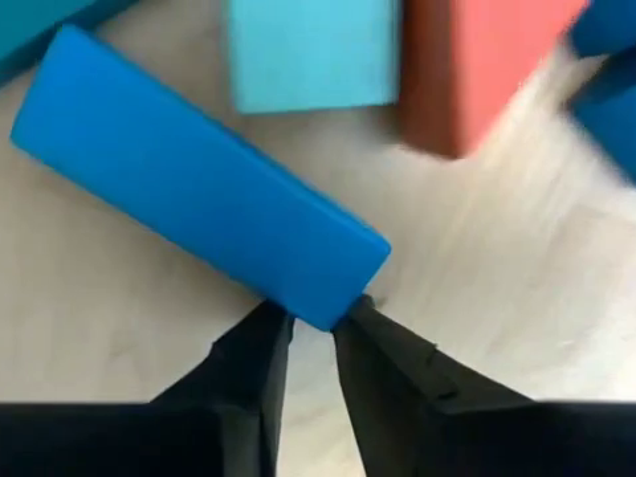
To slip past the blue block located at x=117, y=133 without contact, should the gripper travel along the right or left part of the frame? Right
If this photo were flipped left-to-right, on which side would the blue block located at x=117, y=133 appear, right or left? Right
